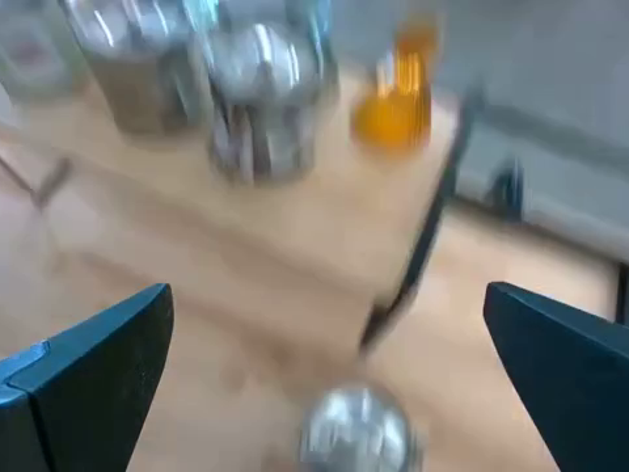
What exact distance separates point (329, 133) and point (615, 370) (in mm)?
323

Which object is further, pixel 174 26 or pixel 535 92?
pixel 535 92

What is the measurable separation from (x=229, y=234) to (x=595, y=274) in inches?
16.85

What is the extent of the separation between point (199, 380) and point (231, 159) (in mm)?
221

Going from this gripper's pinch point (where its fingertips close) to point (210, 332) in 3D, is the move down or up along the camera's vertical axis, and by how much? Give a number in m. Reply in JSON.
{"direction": "down", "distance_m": 0.079}

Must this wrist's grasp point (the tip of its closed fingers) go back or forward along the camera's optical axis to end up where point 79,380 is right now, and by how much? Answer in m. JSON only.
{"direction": "back", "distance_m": 0.044}

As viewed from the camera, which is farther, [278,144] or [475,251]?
[475,251]

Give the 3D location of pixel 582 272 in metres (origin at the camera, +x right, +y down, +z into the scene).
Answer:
(0.308, 0.041, 0.496)

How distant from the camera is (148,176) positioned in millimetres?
337

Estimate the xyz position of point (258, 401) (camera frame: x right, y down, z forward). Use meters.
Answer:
(-0.053, 0.157, 0.400)

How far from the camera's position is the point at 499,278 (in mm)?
484

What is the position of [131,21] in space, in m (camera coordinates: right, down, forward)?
(-0.127, -0.148, 0.288)

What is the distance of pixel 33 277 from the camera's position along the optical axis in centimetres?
43.8

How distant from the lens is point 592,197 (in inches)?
58.77

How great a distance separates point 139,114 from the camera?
0.31 m

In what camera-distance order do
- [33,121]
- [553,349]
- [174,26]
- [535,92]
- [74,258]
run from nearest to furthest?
1. [553,349]
2. [174,26]
3. [33,121]
4. [74,258]
5. [535,92]

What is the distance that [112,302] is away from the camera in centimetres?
43.3

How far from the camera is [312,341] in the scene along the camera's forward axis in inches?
17.01

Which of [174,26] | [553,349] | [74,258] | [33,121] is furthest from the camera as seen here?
[74,258]

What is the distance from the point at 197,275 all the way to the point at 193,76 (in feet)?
0.72

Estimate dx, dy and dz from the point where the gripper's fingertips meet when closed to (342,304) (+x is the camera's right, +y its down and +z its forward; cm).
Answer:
(2.2, 5.5, 34.4)

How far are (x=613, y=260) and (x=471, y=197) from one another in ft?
0.58

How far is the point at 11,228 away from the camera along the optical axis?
46.3 cm

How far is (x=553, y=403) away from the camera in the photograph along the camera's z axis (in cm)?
8.6

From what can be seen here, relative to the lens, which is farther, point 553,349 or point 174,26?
point 174,26

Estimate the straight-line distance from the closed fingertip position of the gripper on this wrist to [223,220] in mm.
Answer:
228

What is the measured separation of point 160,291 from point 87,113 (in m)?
0.33
